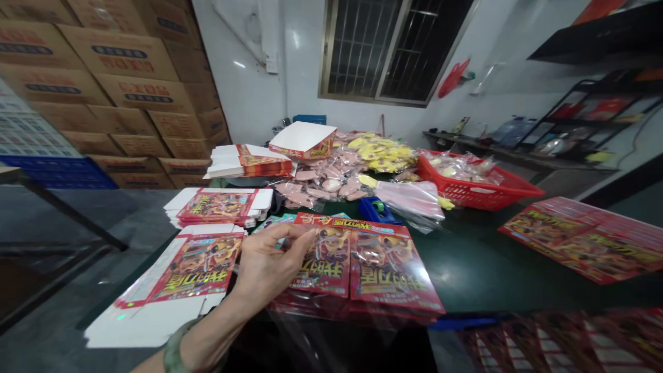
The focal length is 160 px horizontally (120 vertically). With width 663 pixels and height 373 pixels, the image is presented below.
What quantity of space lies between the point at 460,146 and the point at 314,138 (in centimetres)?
198.6

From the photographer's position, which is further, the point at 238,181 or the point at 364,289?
the point at 238,181

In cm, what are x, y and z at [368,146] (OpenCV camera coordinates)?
(22.8, -29.9, 89.5)

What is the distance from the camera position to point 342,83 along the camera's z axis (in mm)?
2006

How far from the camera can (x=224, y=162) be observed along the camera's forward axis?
0.533 metres

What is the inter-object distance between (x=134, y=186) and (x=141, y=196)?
13.79 inches

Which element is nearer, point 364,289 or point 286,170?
point 364,289

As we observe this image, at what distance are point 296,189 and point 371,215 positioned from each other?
0.285 meters

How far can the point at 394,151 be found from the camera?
0.884m

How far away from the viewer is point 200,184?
1.701m

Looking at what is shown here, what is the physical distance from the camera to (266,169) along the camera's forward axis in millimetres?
541

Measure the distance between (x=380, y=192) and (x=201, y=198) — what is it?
577 millimetres

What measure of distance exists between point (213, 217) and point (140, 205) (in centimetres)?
198.8

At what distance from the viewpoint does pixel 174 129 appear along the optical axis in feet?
4.222

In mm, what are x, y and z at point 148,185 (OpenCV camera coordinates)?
(-2043, -22, 1884)

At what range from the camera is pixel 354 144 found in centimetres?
97.3

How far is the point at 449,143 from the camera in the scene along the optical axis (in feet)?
7.112

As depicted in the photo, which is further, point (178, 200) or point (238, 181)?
point (238, 181)

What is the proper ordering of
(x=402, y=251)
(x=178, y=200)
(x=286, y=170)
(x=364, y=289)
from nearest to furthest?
(x=364, y=289), (x=402, y=251), (x=178, y=200), (x=286, y=170)

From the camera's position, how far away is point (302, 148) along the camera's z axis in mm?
579

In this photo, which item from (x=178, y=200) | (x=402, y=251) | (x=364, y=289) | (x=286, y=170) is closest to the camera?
(x=364, y=289)

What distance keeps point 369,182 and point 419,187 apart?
0.197 meters

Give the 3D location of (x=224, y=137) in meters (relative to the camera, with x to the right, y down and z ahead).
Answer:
(-1.087, -0.706, 1.752)
